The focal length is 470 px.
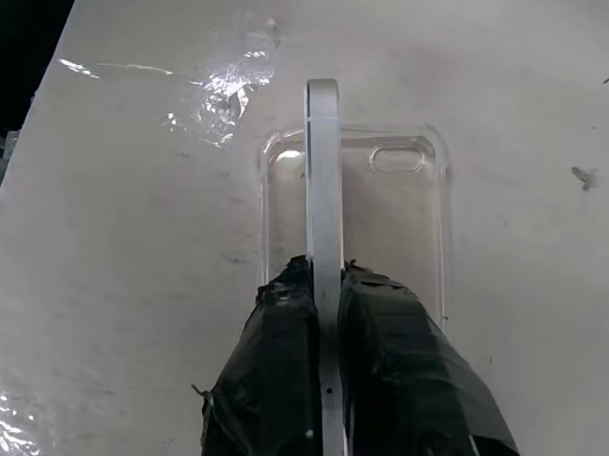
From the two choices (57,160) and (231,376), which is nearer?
(231,376)

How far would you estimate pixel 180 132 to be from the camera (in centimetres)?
14.7

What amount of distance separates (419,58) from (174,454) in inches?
5.63

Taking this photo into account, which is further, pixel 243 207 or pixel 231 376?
pixel 243 207

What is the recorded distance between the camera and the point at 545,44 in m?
0.151

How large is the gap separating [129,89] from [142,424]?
0.346 ft

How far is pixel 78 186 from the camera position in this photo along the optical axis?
0.477 feet

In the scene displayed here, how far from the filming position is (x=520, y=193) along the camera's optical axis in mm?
146

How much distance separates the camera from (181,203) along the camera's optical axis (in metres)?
0.145

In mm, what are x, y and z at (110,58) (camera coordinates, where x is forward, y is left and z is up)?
(149, 63, 55)

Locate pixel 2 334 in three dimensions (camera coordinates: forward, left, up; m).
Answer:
(0.140, 0.096, -0.034)

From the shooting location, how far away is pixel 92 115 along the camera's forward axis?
0.148 meters

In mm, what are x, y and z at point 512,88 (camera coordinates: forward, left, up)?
(149, -64, 43)

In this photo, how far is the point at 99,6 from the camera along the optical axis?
0.151 metres

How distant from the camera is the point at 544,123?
0.487ft

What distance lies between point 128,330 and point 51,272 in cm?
3.1

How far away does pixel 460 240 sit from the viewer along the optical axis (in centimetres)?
14.4

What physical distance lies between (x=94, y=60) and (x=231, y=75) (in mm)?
45

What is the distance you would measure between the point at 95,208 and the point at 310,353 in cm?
10.6

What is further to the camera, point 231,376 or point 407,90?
point 407,90
